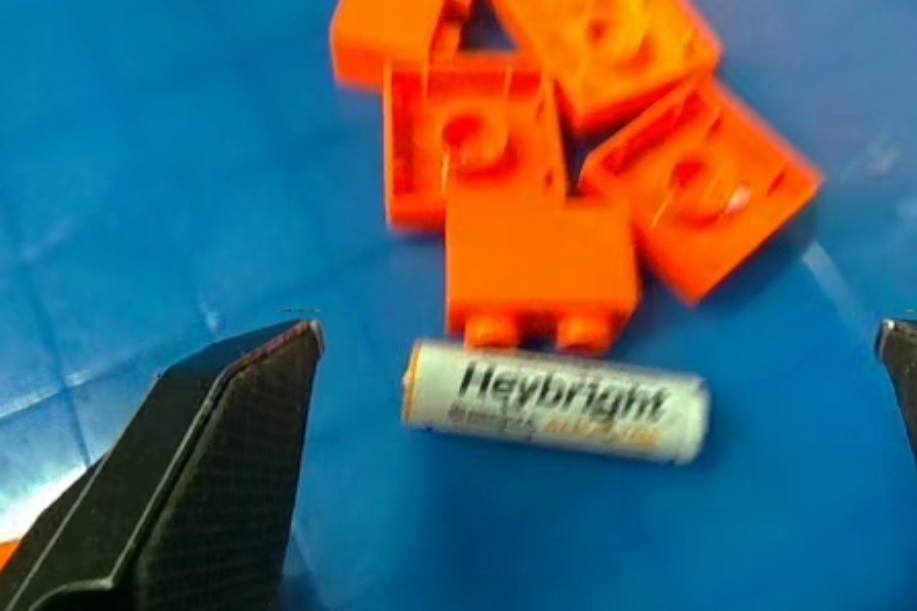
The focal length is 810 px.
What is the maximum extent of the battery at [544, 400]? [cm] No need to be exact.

About 5 cm

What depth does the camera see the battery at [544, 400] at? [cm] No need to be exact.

About 13 cm

